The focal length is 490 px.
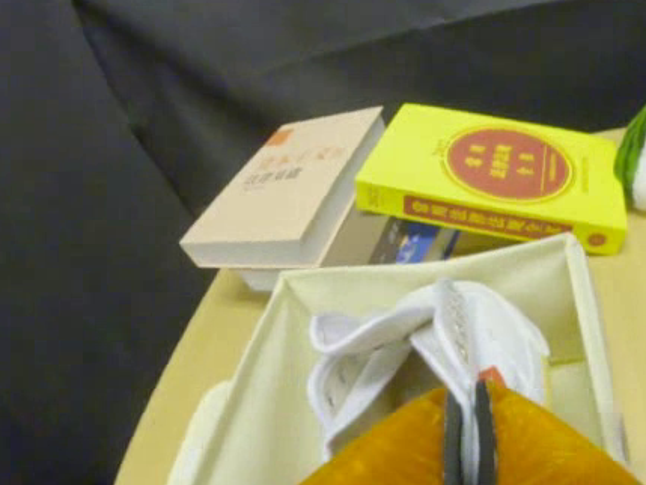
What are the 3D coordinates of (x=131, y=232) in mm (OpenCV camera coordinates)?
(-395, -6, 934)

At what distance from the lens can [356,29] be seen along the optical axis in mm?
677

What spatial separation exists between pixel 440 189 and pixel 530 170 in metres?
0.100

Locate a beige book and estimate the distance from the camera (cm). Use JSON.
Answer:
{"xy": [288, 192], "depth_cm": 50.0}

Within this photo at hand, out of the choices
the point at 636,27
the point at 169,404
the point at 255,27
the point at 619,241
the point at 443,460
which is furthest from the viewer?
the point at 255,27

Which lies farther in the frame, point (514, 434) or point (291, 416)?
point (291, 416)

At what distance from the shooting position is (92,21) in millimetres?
795

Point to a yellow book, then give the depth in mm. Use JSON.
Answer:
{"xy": [499, 178], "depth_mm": 441}

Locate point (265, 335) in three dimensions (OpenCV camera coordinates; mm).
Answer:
(-36, 63, 284)

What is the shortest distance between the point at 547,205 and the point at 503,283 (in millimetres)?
200

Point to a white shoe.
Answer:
(407, 348)

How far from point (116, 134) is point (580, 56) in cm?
86.2

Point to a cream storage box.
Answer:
[592, 326]

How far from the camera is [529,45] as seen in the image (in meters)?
0.607

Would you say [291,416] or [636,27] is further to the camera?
[636,27]

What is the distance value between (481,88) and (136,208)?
0.710 metres

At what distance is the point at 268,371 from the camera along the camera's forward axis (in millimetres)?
276

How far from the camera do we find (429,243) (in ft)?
1.554

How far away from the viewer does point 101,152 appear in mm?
874

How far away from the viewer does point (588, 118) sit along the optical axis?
649 millimetres

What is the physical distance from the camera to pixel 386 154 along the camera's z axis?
483mm
